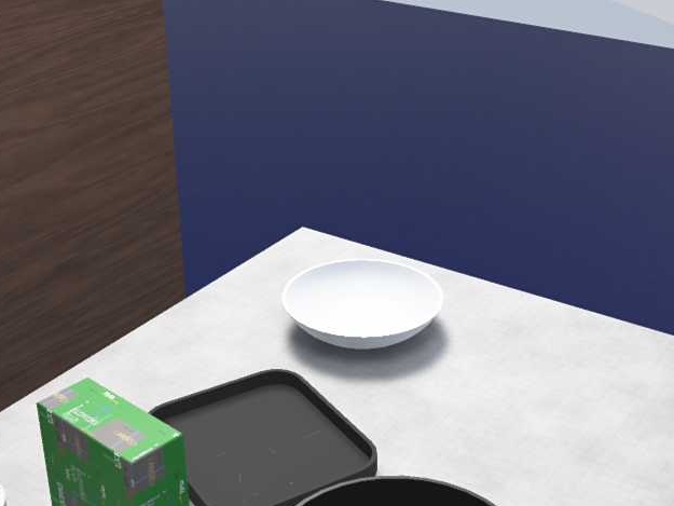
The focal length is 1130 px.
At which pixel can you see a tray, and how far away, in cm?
[263, 447], 94.9 cm

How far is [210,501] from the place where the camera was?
0.887 m

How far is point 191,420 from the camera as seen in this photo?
3.230 feet

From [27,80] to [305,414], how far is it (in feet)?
1.616

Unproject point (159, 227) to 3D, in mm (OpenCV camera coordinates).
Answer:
(-227, -33, 1444)

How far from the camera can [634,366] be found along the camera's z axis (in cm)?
106.1

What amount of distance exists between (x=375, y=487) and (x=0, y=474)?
13.42 inches

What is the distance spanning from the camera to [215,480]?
909 millimetres

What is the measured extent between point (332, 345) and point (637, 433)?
30.2 cm

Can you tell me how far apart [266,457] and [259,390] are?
0.102 meters

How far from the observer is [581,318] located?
1.142m

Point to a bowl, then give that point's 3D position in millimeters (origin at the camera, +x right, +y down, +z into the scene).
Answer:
(362, 302), at (27, 51, 1165)

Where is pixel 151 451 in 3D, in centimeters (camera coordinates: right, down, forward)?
(-10.6, 11.3, 64.5)

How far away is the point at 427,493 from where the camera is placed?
76.5 cm

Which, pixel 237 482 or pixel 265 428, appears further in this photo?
pixel 265 428

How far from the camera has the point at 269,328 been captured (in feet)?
3.705

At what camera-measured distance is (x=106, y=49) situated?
1288 millimetres
